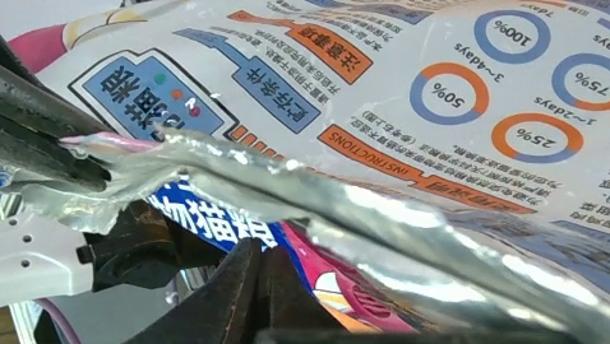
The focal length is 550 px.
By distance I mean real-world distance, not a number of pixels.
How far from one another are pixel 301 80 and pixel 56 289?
303 mm

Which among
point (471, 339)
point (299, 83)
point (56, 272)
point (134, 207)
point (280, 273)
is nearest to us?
point (471, 339)

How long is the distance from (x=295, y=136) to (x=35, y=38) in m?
0.110

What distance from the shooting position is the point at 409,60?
0.603ft

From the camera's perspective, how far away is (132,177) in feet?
0.472

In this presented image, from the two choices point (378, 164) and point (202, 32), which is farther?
point (202, 32)

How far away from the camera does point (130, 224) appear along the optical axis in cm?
41.0

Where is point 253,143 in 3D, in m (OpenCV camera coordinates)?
(-0.017, -0.009, 0.177)

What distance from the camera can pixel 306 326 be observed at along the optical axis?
0.282 feet

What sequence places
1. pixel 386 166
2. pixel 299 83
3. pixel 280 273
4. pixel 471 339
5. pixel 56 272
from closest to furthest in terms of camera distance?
pixel 471 339 < pixel 280 273 < pixel 386 166 < pixel 299 83 < pixel 56 272

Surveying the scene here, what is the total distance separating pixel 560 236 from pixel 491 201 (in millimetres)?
24

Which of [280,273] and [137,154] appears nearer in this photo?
[280,273]

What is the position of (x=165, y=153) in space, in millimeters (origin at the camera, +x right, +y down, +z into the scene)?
(-36, -5, 141)

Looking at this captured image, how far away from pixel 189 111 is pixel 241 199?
2.34 inches

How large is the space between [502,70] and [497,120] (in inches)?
0.78

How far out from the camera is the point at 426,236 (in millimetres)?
100

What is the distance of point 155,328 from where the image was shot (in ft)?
0.282

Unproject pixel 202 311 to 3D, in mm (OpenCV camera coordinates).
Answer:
(-17, 24, 92)

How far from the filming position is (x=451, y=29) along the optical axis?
0.189 meters

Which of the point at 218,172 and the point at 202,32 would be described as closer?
the point at 218,172

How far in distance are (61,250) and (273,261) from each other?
31.1cm

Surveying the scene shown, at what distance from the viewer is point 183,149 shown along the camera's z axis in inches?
5.52

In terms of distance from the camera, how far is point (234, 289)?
10.4cm
